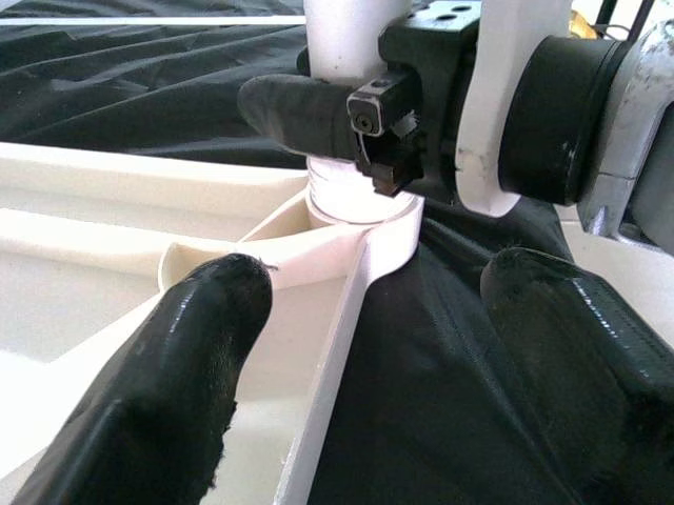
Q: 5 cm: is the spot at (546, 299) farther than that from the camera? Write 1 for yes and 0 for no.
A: 1
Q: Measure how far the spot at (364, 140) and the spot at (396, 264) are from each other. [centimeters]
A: 11.2 cm.
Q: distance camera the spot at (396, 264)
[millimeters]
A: 234 mm.
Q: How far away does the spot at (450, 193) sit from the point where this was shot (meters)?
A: 0.135 m.
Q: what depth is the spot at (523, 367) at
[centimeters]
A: 8.1 cm.
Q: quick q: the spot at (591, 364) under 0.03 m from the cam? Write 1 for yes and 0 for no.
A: 0
